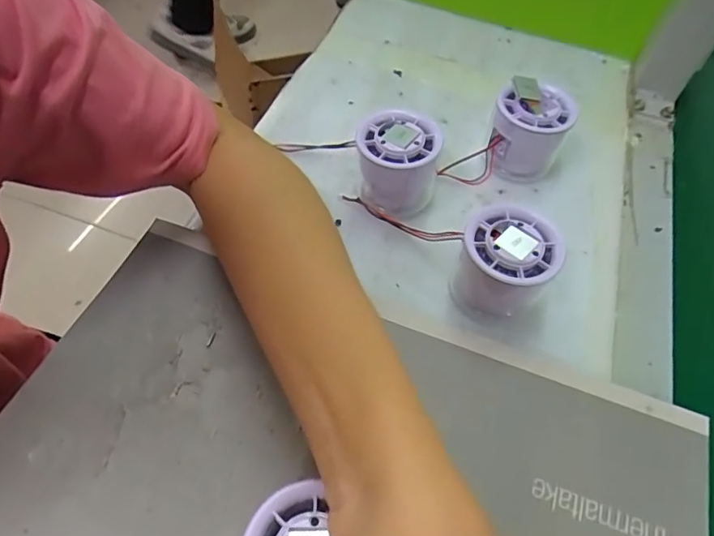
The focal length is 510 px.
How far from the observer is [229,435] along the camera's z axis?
27.2 centimetres

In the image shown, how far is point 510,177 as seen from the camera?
1.322 ft

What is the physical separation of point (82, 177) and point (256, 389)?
0.150 metres

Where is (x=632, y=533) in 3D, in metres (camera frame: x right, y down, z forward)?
(0.139, 0.134, 0.255)

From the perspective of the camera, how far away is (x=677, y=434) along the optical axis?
0.282m

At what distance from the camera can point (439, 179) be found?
1.297ft

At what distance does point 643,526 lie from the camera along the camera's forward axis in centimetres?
25.6

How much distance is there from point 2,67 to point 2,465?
196 mm

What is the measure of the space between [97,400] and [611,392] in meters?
0.292

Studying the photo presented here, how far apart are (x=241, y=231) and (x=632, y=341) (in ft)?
0.848

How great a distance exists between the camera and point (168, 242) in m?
0.342

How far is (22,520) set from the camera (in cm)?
24.6

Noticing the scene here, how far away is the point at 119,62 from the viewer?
260mm

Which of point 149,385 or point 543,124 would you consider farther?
point 543,124

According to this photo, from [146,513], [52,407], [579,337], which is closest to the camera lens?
[146,513]

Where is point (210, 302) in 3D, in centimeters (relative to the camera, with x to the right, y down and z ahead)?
(-9.4, 2.2, 32.3)

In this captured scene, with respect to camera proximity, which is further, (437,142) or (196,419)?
(437,142)

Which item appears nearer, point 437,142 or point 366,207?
point 437,142

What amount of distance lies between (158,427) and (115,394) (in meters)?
0.035

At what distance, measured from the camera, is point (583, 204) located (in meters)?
0.403

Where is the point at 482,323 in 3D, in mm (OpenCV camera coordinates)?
(80, 36, 323)

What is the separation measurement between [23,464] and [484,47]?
0.518 m

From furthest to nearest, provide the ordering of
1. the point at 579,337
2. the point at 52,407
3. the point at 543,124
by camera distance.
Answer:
the point at 543,124, the point at 579,337, the point at 52,407
